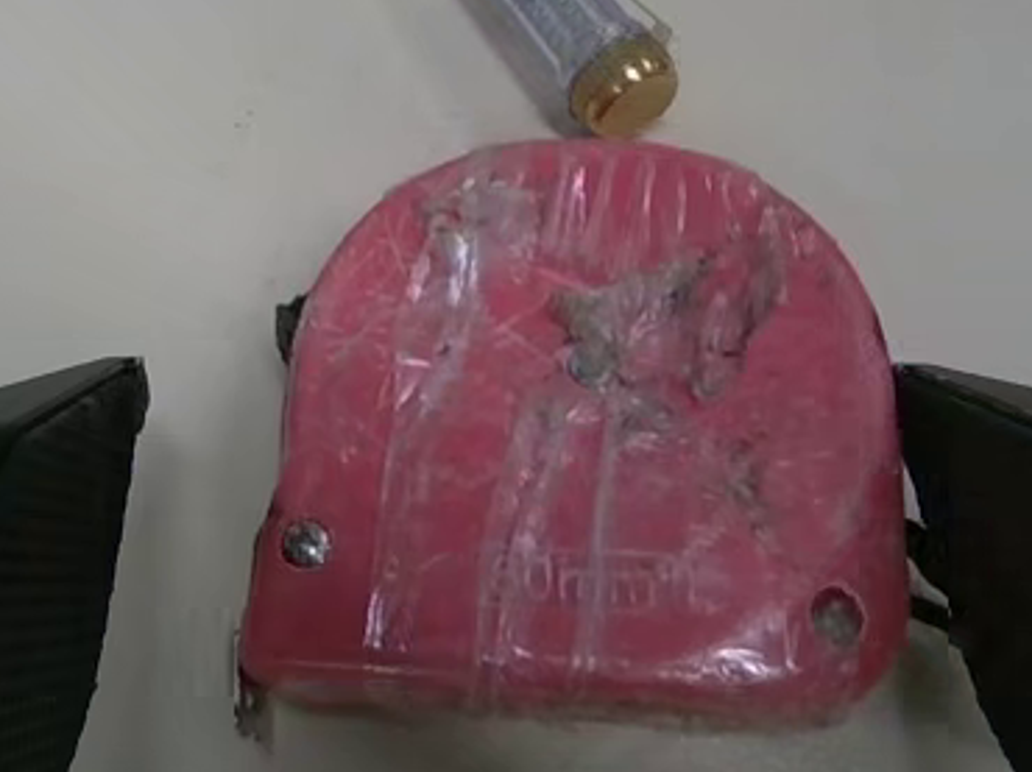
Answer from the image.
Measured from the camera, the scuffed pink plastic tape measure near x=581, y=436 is 93 mm away.
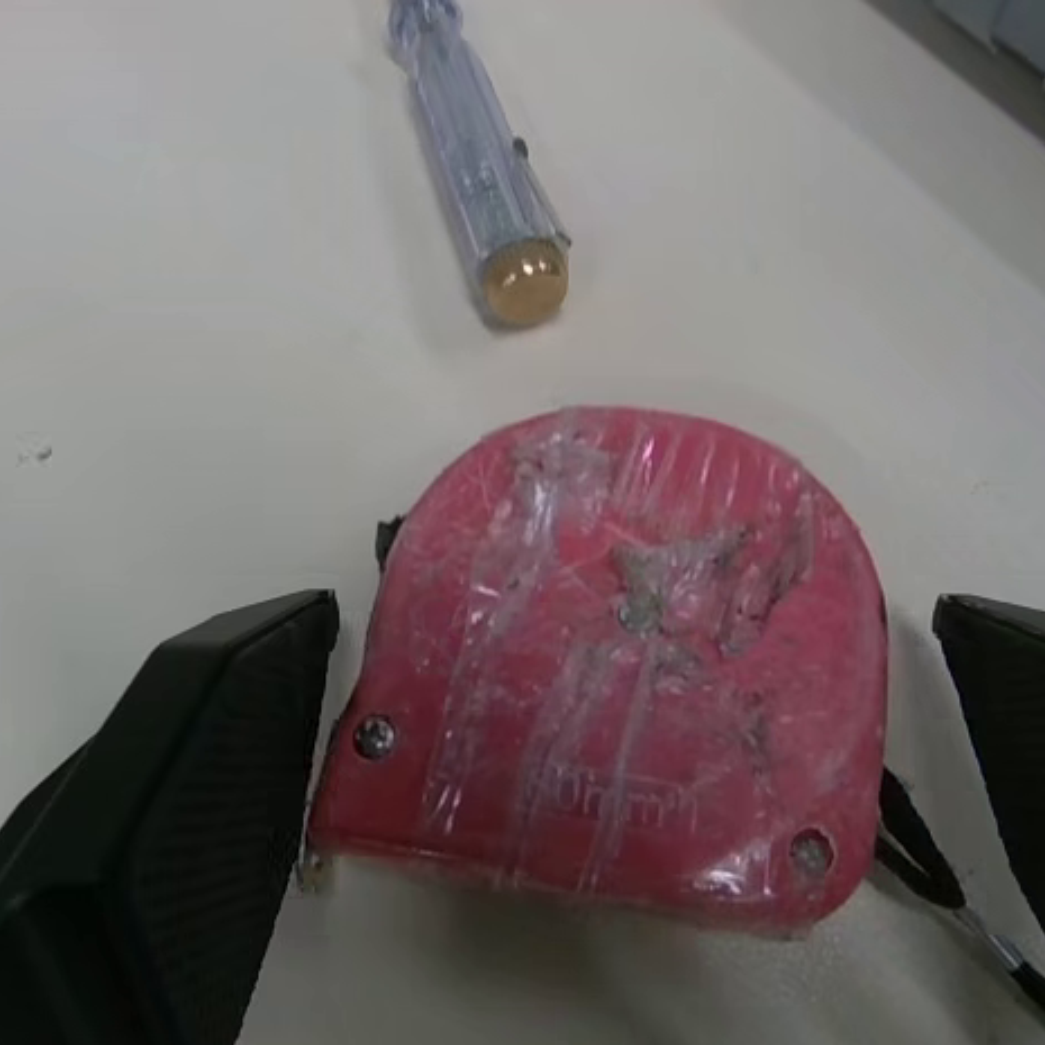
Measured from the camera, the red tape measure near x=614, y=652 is 85 mm away.
